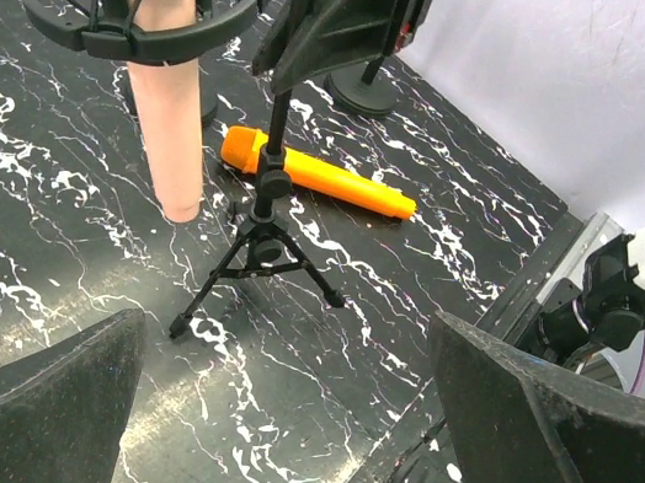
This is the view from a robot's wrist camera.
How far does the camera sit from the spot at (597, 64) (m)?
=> Its depth is about 0.672 m.
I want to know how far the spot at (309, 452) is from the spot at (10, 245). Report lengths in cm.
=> Looks like 31.4 cm.
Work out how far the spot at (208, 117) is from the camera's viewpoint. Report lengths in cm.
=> Around 56.6 cm.
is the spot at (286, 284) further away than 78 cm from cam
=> no
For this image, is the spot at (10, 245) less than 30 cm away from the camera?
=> no
